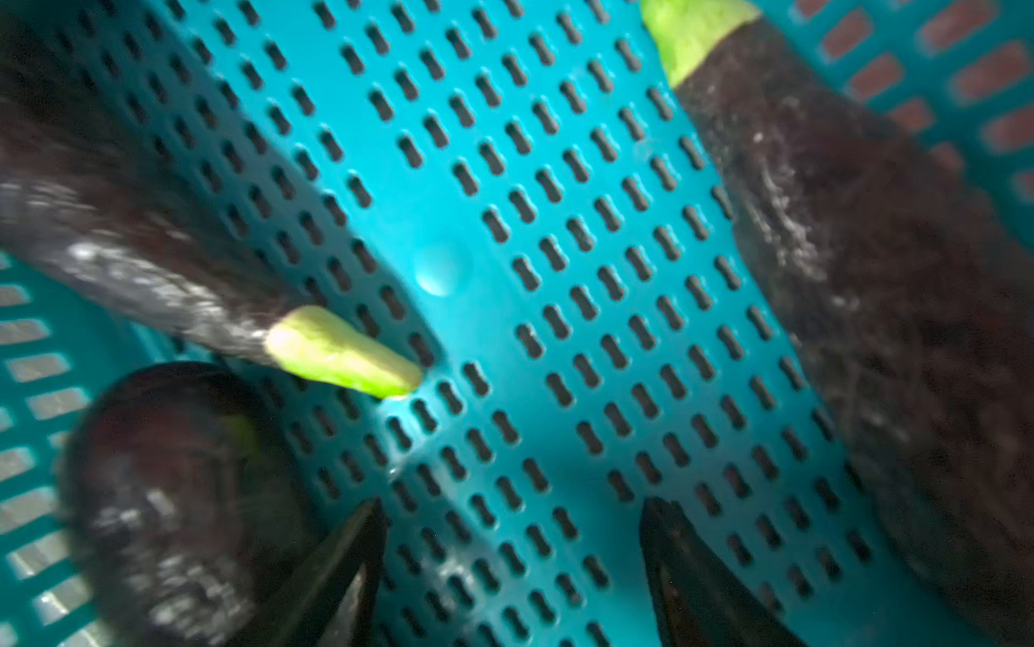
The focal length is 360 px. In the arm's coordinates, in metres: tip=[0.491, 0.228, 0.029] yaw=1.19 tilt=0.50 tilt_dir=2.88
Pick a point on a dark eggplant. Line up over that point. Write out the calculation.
Dark eggplant: at (195, 529)
Going straight down, the gripper lands at: (514, 508)
Gap right in the image ~ -0.064 m
Gap up in the image ~ 0.009 m (as if seen from straight overhead; perspective puts the point's pixel below the landing spot)
Image right, in the arm's axes = (cos(yaw), sin(yaw)) = (cos(1.19), sin(1.19)) = (0.372, 0.928)
Image up, in the arm's axes = (-sin(yaw), cos(yaw)) = (-0.928, 0.372)
Move = gap right * image right + gap up * image up = -0.064 * (0.372, 0.928) + 0.009 * (-0.928, 0.372) = (-0.032, -0.056) m
Goal = tip + move = (0.491, 0.228) + (-0.032, -0.056) = (0.459, 0.172) m
Length of the move = sqrt((-0.032)**2 + (-0.056)**2) = 0.064 m
Already lined up (within 0.02 m)? 0.064 >= 0.02, so no
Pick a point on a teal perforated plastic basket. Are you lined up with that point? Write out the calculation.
Teal perforated plastic basket: at (421, 146)
Going straight down, the gripper lands at: (514, 508)
Gap right in the image ~ -0.027 m
Gap up in the image ~ 0.096 m
Image right, in the arm's axes = (cos(yaw), sin(yaw)) = (cos(1.19), sin(1.19)) = (0.372, 0.928)
Image up, in the arm's axes = (-sin(yaw), cos(yaw)) = (-0.928, 0.372)
Move = gap right * image right + gap up * image up = -0.027 * (0.372, 0.928) + 0.096 * (-0.928, 0.372) = (-0.099, 0.011) m
Goal = tip + move = (0.491, 0.228) + (-0.099, 0.011) = (0.392, 0.239) m
Length of the move = sqrt((-0.099)**2 + 0.011**2) = 0.100 m
Lined up (within 0.02 m)? 0.100 >= 0.02, so no
